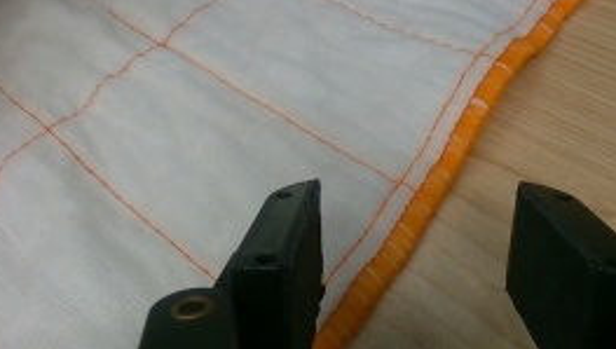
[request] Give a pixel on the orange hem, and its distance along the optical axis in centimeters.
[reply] (457, 155), 13.2 centimeters
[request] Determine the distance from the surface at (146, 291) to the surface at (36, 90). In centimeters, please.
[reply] 7.8 centimeters
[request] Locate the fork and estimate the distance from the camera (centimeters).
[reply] no fork in this image
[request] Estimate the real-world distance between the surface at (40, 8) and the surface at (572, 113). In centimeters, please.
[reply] 17.5 centimeters
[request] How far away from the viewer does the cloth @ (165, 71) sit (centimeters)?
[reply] 16.1 centimeters
